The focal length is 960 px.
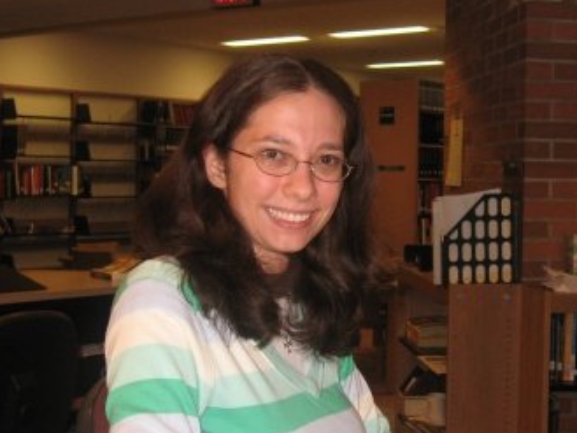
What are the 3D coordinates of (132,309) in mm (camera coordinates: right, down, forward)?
(-199, 120, 1255)

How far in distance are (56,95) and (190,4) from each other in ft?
10.9

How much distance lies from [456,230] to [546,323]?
18.6 inches

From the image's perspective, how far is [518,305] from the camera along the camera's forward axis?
11.3ft

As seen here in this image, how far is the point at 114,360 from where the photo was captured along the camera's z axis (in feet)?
3.98

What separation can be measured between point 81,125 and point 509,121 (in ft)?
23.9

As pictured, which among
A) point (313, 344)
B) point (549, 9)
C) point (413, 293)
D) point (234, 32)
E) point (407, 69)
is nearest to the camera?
point (313, 344)

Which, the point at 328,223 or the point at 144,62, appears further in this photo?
the point at 144,62

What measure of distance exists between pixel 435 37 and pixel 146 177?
11.8 ft

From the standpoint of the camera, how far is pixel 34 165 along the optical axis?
9.97m

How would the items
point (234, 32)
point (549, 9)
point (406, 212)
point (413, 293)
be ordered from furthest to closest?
point (234, 32) > point (406, 212) > point (413, 293) > point (549, 9)

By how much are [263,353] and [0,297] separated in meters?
2.30

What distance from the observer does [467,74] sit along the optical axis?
14.0ft

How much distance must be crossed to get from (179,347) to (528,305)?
7.92 ft

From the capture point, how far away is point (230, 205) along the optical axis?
1.44 metres

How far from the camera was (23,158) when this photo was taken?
996 centimetres

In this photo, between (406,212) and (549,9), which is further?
(406,212)

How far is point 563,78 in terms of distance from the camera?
3.55m

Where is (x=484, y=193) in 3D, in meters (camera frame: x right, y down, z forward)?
(0.72, -0.08, 3.45)

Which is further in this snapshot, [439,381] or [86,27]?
[86,27]

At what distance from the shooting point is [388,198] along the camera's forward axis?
8.36 m

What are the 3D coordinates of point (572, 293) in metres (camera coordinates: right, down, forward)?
(0.98, 0.27, 3.26)

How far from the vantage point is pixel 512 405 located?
3.46 meters
